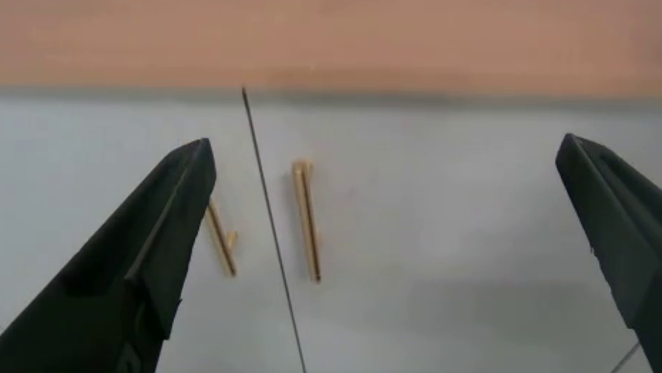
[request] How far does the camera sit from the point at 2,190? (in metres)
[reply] 0.392 metres
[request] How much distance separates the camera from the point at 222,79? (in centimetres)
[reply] 28.6 centimetres
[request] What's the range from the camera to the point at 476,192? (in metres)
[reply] 0.352 metres
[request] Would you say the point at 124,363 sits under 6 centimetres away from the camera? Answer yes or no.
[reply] no
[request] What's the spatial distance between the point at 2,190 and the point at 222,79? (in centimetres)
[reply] 24.2 centimetres
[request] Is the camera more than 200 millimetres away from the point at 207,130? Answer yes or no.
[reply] yes
